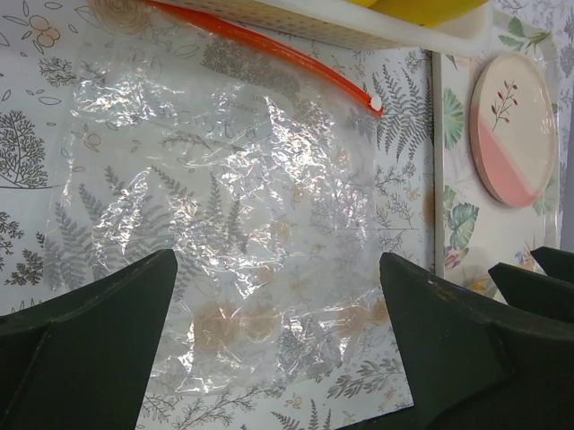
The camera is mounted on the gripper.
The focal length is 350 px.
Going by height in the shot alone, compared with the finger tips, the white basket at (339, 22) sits higher.
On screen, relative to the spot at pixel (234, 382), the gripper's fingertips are higher.
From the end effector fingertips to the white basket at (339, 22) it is 142 mm.
